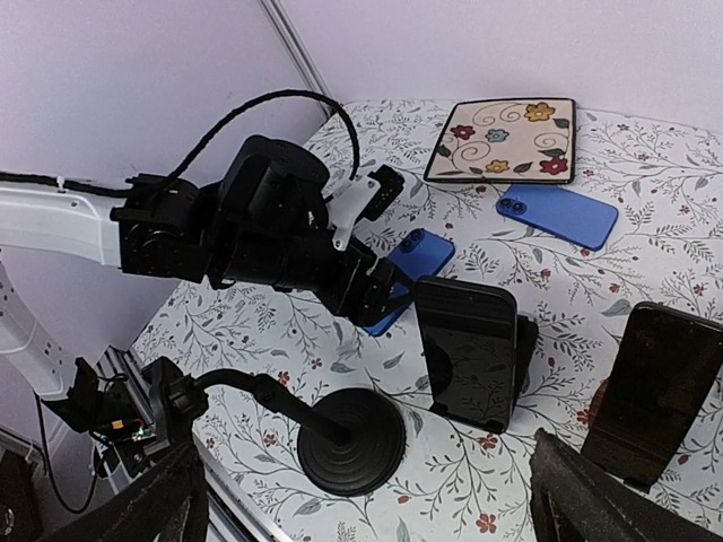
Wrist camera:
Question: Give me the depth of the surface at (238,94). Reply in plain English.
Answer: The depth of the surface at (238,94) is 72.1 centimeters.

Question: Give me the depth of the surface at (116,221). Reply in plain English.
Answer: The depth of the surface at (116,221) is 24.1 centimeters.

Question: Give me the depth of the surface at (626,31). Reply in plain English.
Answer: The depth of the surface at (626,31) is 37.1 centimeters.

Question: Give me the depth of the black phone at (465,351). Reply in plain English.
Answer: The depth of the black phone at (465,351) is 25.8 centimeters.

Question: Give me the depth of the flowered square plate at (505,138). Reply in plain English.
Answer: The depth of the flowered square plate at (505,138) is 52.9 centimeters.

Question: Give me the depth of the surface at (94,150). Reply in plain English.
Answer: The depth of the surface at (94,150) is 54.1 centimeters.

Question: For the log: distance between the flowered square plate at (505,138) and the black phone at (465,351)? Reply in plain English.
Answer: Measured in 3D, the distance from the flowered square plate at (505,138) to the black phone at (465,351) is 39.8 centimeters.

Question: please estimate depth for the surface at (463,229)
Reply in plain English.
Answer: The range from the camera to the surface at (463,229) is 46.6 centimeters.

